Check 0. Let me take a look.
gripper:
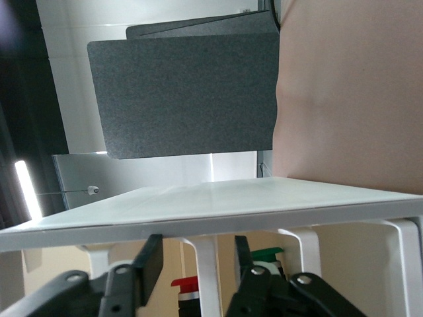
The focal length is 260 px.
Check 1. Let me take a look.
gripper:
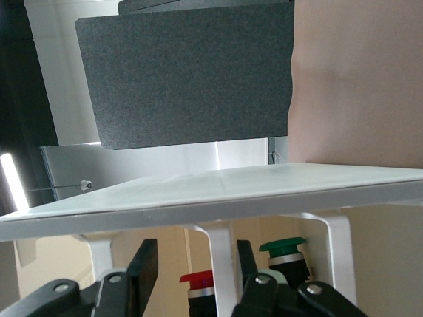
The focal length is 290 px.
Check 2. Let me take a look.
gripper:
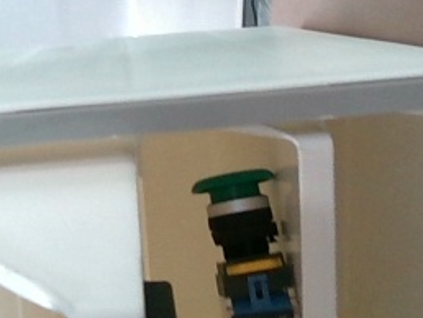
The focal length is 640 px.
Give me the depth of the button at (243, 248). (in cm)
28.2 cm

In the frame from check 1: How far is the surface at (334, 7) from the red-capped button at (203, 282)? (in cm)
33.9 cm

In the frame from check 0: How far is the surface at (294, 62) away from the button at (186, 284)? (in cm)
37.9 cm

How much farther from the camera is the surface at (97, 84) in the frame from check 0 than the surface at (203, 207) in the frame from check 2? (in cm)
209.7 cm

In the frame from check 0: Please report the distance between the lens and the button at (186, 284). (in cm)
21.8 cm

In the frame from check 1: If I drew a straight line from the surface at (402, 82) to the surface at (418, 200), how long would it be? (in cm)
12.4 cm

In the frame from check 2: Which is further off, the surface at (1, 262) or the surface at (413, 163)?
the surface at (413, 163)

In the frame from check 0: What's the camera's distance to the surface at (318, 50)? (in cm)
33.4 cm

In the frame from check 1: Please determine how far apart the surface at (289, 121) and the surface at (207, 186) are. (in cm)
39.9 cm

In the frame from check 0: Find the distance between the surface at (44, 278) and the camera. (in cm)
19.2 cm

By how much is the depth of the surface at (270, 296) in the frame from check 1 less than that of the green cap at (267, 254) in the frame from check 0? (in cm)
12.0 cm

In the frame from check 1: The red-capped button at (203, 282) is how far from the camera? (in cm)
21.6 cm

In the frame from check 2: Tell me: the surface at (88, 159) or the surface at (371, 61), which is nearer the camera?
the surface at (88, 159)

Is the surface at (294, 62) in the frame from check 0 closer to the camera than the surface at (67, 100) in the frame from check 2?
no

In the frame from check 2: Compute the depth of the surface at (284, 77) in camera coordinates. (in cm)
21.4 cm

